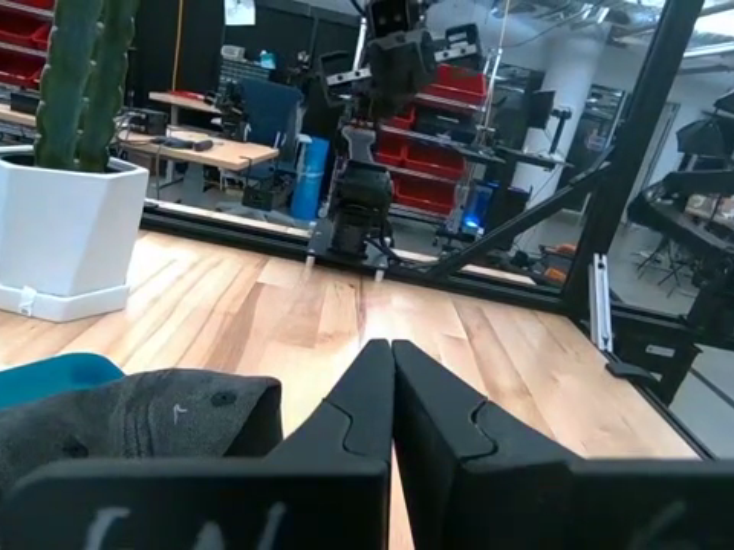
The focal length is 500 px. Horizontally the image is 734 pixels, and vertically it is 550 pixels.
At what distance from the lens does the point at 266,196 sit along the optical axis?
7.403ft

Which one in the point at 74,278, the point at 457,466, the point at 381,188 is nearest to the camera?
the point at 457,466

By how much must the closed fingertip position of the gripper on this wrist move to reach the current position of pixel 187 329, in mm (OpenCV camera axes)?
(-193, 36, 397)

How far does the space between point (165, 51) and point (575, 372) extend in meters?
5.036

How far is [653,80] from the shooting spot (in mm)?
701

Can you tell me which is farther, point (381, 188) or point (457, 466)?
point (381, 188)

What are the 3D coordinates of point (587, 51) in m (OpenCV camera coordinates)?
(1.929, -1.962, 4.403)

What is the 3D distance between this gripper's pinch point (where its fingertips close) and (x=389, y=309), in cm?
56.9

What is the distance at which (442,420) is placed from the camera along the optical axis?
0.070m

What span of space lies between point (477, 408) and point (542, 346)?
2.125ft

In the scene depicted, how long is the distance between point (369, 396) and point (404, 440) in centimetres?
1.6

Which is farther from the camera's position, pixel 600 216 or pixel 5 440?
pixel 600 216

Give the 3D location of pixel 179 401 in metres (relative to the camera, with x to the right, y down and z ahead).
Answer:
(-0.073, 0.049, 0.190)

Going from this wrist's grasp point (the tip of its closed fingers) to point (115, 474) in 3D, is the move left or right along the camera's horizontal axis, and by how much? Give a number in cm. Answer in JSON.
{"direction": "left", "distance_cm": 2.3}

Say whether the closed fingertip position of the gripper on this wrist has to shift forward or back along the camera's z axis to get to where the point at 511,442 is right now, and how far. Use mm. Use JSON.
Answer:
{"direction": "back", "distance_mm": 46}

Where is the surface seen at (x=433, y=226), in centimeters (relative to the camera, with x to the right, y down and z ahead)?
(62.1, -45.5, 472.0)

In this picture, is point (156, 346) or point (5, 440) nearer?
point (5, 440)

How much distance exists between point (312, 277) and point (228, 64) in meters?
4.589

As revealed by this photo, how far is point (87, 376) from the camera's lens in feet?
0.997

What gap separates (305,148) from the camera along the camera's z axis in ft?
13.885

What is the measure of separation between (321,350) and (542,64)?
4695mm

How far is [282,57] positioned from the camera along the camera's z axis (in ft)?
15.147

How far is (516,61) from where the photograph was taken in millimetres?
4503

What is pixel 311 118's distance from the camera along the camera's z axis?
4.422 metres

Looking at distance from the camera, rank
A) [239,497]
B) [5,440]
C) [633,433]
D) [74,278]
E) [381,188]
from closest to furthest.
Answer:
[239,497]
[5,440]
[74,278]
[633,433]
[381,188]

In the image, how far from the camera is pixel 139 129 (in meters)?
2.134

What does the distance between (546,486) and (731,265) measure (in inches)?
35.57
